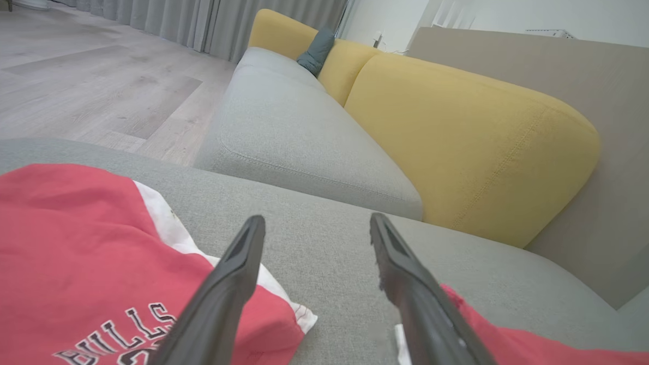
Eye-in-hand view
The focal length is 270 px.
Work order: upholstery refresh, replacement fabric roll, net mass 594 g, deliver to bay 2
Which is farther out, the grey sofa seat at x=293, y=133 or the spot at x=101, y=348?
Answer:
grey sofa seat at x=293, y=133
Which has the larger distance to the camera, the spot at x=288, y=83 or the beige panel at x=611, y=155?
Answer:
spot at x=288, y=83
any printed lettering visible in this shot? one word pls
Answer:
Yes
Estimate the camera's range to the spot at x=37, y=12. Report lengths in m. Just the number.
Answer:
2.04
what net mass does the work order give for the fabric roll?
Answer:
The work order lists a net mass of 594 g.
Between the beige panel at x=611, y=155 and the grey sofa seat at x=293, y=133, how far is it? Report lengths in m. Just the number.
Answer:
0.80
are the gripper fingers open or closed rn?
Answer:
The gripper fingers are open.
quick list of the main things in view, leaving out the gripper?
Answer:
Sofa, red and white fabric items, small cushion, curtain, floor, beige panel
